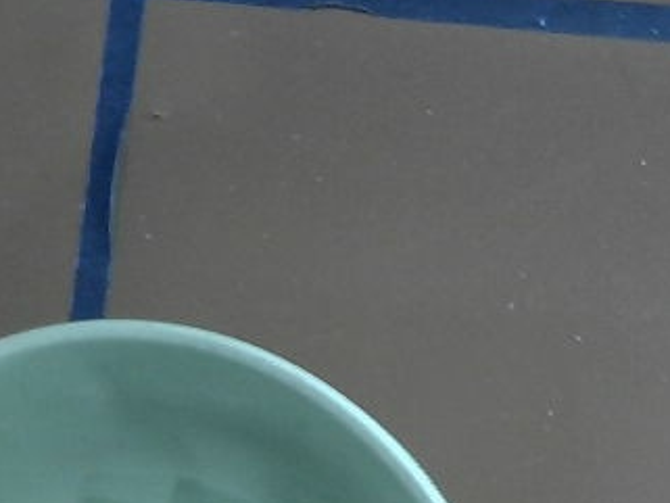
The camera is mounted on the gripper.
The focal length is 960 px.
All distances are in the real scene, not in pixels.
Operator: how far between the spot at pixel (453, 408) and the spot at pixel (562, 437)
No need to be exact.
Robot: 3 cm
Operator: distance from camera to the spot at pixel (15, 86)? No need to be exact.
Robot: 28 cm
Operator: What's the z-distance of the spot at pixel (562, 437) from the camera? No need to be exact.
Robot: 25 cm
